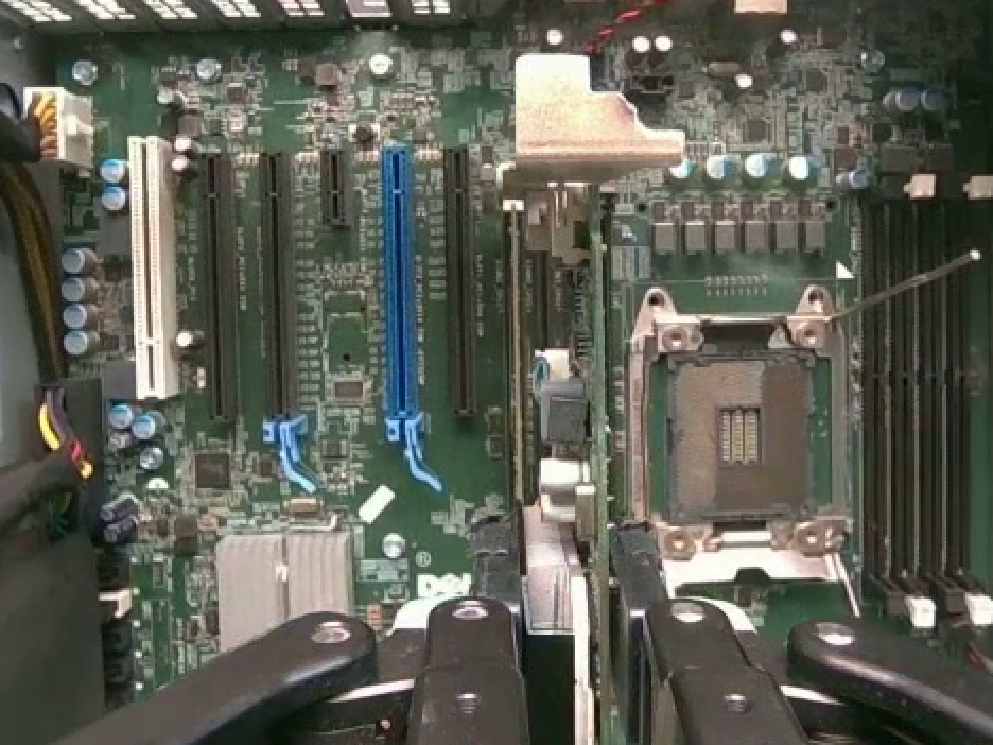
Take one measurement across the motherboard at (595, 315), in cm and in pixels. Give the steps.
True span: about 31.9 cm
Opposite edges: (72, 361), (987, 281)
Apparent span = sqrt((987 - 72)^2 + (361 - 281)^2) = 918 px
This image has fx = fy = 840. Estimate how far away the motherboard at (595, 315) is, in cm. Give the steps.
Depth = focal length * true span / apparent span = 840 * 31.9 / 918 = 29.2 cm
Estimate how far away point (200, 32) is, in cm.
28.3
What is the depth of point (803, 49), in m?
0.289
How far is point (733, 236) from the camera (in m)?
0.282
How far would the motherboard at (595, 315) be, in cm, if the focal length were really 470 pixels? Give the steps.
Depth = focal length * true span / apparent span = 470 * 31.9 / 918 = 16.3 cm
